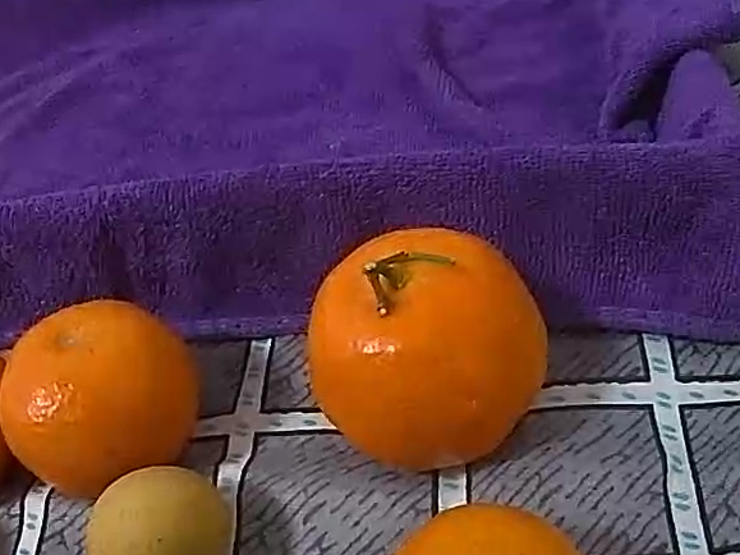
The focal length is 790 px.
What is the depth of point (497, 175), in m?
0.144
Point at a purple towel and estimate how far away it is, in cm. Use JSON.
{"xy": [185, 120], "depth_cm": 22.8}
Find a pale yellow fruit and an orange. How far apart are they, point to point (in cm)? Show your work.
Pale yellow fruit: at (157, 536), depth ≈ 12.0 cm
Orange: at (427, 334), depth ≈ 12.3 cm
Gap across the image ≈ 5.5 cm
Depth gap = 12.3 − 12.0 = 0.3 cm
Straight-line distance = √(gap across the image² + depth gap²) = √(5.5² + 0.3²) = 5.5 cm
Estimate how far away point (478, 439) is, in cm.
13.1
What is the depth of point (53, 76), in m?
0.268
